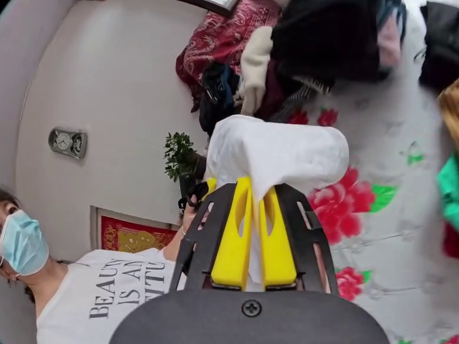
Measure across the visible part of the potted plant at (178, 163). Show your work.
Actual span: about 27.0 cm
Opposite edges: (165, 173), (196, 151)
Span in the image = sqrt((196 - 165)^2 + (173 - 151)^2) = 38 px
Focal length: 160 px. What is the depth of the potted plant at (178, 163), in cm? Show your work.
Depth = focal length * actual span / span in the image = 160 * 27.0 / 38 = 113.7 cm
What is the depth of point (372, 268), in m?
0.223
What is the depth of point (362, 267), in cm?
24.0
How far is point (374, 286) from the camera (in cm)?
20.5
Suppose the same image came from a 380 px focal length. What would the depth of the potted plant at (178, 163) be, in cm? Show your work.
Depth = focal length * actual span / span in the image = 380 * 27.0 / 38 = 270.0 cm
